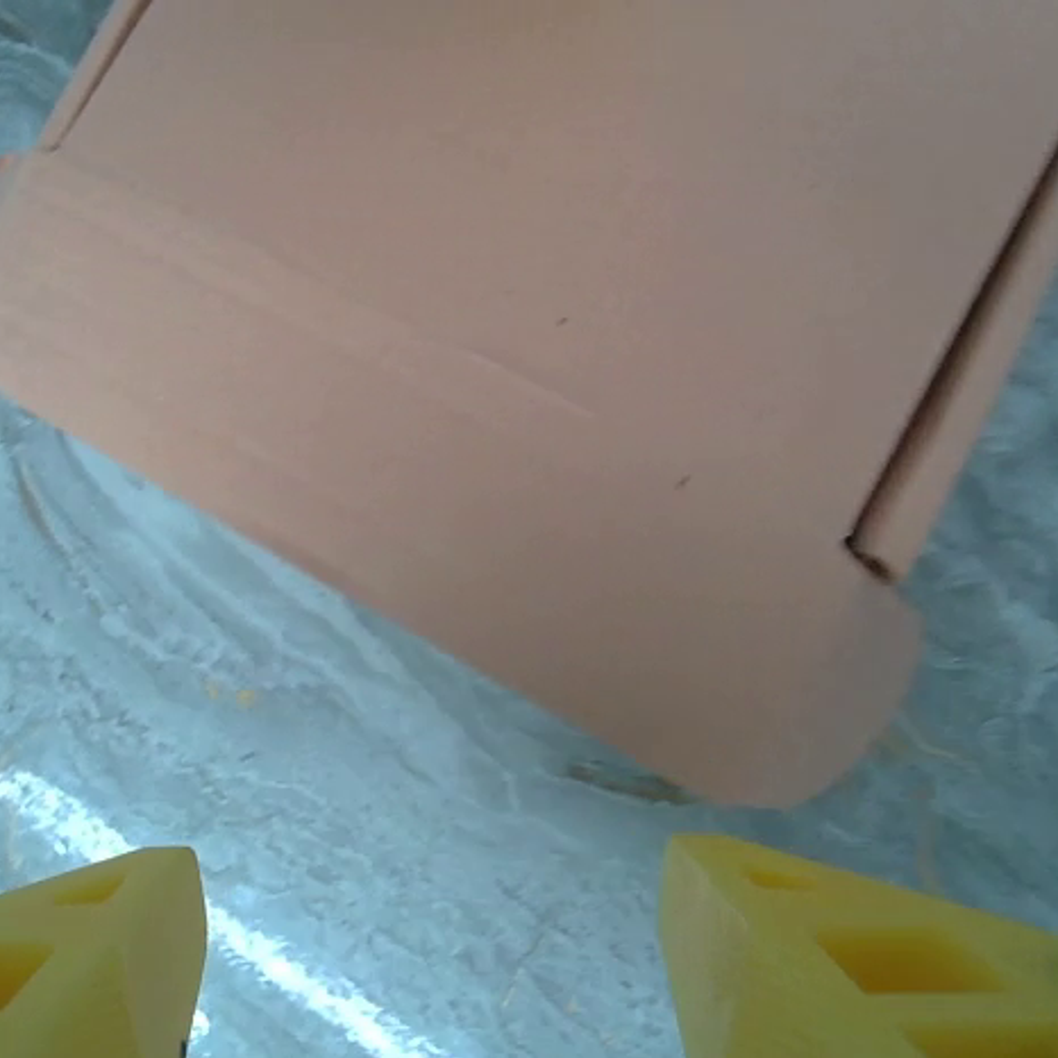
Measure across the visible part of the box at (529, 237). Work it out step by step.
Real span ≈ 15.1 cm
Edges: (87, 55), (982, 423)
Apparent span = √((982 − 87)² + (423 − 55)²) = 968 px
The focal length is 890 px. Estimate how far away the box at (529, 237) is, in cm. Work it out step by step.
Distance = focal length × real span / apparent span = 890 × 15.1 / 968 = 13.9 cm
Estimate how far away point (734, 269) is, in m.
0.124
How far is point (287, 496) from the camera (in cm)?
13.2
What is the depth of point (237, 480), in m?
0.134
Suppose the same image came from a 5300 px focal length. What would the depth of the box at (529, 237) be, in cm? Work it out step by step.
Distance = focal length × real span / apparent span = 5300 × 15.1 / 968 = 82.7 cm
